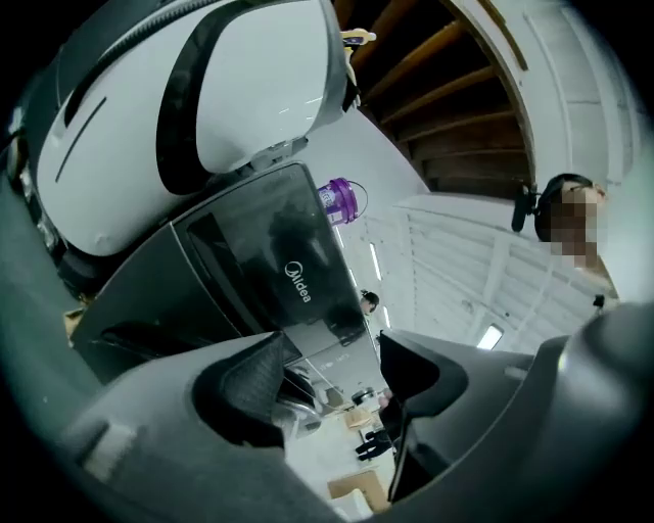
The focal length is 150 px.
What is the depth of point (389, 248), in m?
3.65
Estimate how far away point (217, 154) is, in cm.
24.8
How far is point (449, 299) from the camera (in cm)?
225.4
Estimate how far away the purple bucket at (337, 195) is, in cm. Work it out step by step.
Actual size ≈ 15.1 cm
Opposite edges: (331, 180), (348, 222)
Size in the image = √((348 - 331)² + (222 - 180)²) = 45 px
Depth = focal length · actual size / size in the image = 150 · 15.1 / 45 = 50.3 cm
